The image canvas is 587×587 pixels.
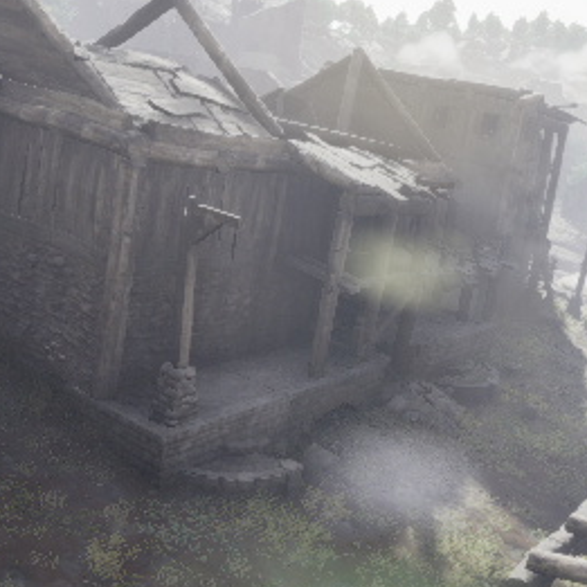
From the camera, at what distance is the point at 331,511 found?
1622 cm

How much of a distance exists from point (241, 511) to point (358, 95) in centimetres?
1832

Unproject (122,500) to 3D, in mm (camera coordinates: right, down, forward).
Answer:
(-3279, 4133, 14538)

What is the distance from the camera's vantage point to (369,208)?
19.2 metres

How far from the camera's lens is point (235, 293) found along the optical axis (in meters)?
19.4

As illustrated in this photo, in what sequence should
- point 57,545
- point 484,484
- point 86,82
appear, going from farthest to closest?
1. point 484,484
2. point 86,82
3. point 57,545

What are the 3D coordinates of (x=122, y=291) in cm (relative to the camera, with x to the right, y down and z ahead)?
(-350, 3, 1610)

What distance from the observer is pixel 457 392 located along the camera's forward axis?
23.6 m

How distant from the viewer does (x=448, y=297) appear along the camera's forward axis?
3357cm

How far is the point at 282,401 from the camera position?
17769 mm

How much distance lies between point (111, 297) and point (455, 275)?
1287 centimetres

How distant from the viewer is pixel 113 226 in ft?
52.2

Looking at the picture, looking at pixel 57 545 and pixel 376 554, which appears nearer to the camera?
pixel 57 545

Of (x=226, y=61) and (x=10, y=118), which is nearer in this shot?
(x=10, y=118)

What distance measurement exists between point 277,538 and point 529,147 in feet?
75.1

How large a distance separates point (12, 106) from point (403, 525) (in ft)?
42.8

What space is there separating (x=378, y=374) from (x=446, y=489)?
4.13 m

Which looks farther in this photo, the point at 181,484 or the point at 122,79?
the point at 122,79

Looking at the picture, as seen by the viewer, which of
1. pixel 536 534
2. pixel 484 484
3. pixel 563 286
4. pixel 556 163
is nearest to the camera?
pixel 536 534

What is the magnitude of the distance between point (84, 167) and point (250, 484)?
7.63m

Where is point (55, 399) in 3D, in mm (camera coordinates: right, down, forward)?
(-5243, 2471, 17109)

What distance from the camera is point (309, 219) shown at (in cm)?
2111

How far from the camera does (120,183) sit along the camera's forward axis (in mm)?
15761
